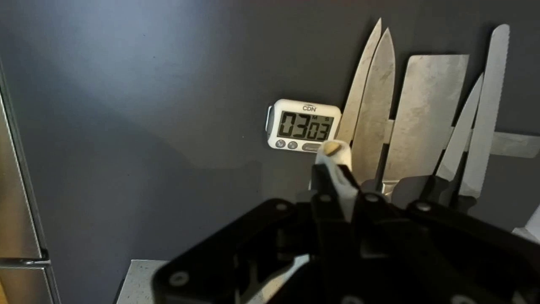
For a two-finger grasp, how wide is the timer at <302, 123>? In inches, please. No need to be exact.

It's about 3 inches across.

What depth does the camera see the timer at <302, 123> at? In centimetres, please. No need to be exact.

Maybe 36 centimetres.

